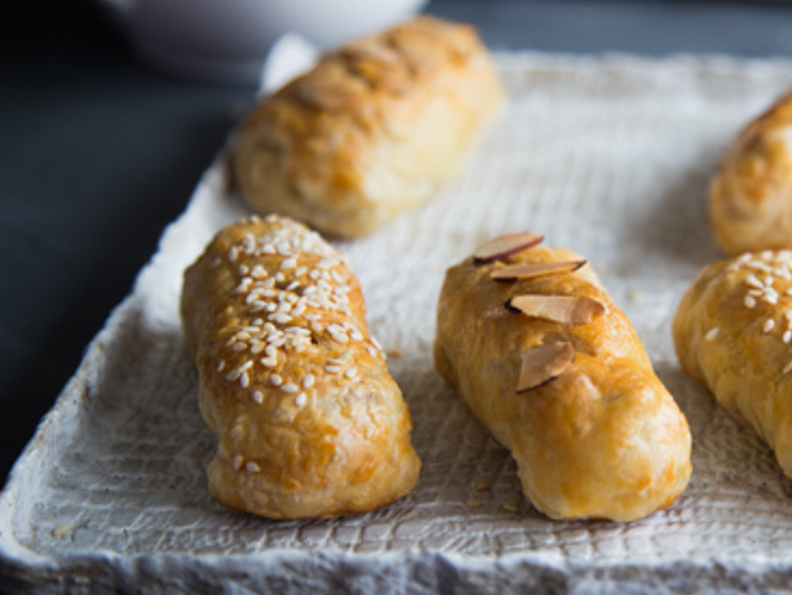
The length of the sliced almond at x=557, y=308 is what? In centimeters, please. Answer in JSON.
Answer: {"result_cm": 2.1}
